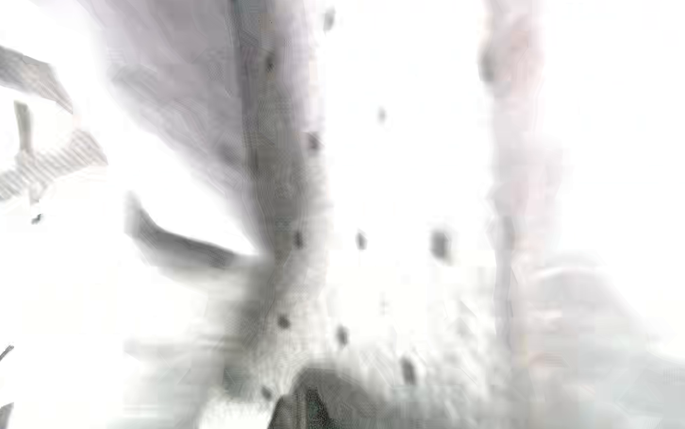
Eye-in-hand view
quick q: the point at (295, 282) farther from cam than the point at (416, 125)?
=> Yes
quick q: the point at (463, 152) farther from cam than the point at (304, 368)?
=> No
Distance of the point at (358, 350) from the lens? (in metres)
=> About 0.082 m
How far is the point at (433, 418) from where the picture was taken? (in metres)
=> About 0.072 m
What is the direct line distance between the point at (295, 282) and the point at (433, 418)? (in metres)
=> About 0.042 m
